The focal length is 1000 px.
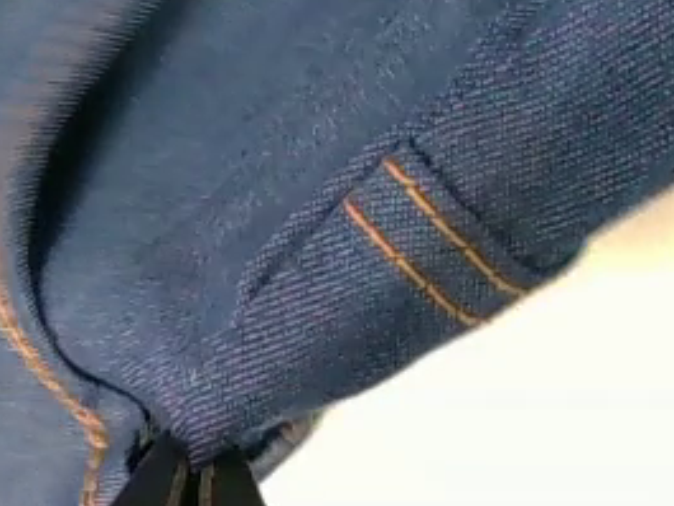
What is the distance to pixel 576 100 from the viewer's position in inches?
5.61

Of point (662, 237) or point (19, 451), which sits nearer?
point (662, 237)

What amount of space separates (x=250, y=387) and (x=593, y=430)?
0.326 ft

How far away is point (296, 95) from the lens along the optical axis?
17.4 cm

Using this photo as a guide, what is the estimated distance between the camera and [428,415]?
0.215 m

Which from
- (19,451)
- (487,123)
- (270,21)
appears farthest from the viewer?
(19,451)

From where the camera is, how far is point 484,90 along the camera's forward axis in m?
0.144

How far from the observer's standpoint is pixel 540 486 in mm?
219

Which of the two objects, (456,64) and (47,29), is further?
(47,29)

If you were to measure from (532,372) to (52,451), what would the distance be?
0.345 feet

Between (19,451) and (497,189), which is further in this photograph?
(19,451)

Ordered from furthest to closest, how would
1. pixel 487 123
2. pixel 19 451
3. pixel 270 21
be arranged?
pixel 19 451 → pixel 270 21 → pixel 487 123

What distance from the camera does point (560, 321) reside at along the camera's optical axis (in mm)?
200

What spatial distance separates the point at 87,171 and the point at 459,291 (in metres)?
0.087

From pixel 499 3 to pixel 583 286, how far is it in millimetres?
65

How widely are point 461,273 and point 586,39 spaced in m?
0.036

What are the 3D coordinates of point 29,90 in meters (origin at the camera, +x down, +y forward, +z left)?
(-0.031, 0.191, 0.060)

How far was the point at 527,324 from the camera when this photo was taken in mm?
201

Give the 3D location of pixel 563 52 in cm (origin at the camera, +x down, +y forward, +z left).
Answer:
(-2.7, 14.3, -3.1)

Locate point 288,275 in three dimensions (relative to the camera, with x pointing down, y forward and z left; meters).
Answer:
(0.003, 0.144, 0.007)

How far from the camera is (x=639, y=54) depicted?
0.141 meters

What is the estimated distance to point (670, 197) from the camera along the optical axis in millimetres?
185
